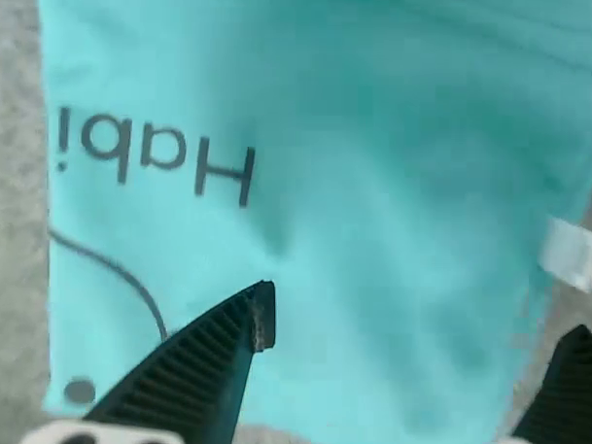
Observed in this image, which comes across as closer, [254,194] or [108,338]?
[254,194]

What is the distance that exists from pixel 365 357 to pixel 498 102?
0.332 feet

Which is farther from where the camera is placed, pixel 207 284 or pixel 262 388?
pixel 262 388

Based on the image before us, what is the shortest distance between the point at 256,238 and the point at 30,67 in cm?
9.1

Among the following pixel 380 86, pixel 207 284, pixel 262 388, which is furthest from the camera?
pixel 262 388

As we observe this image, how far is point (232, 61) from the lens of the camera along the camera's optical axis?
0.447 ft

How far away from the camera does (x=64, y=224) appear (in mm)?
161

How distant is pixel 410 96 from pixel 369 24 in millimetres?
24

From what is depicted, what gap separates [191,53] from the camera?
0.137 meters

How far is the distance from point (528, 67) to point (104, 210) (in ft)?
0.476

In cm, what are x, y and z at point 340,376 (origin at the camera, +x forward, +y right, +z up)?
(17.2, 1.8, -6.1)

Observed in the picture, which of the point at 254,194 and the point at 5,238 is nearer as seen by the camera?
the point at 254,194

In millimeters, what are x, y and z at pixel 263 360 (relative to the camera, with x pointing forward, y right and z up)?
(173, -13, -55)

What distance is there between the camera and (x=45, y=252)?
0.550 feet

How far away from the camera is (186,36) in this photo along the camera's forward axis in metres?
0.135

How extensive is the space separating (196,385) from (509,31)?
12.5 centimetres

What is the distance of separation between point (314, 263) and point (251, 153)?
0.045 m

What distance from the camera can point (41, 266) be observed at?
17.0 centimetres

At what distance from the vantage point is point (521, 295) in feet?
0.500

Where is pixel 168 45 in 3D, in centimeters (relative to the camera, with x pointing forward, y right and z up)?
(13.7, -3.9, 5.5)

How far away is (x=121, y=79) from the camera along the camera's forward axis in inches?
5.59

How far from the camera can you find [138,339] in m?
0.165

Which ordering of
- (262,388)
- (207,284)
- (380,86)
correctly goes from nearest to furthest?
(380,86)
(207,284)
(262,388)
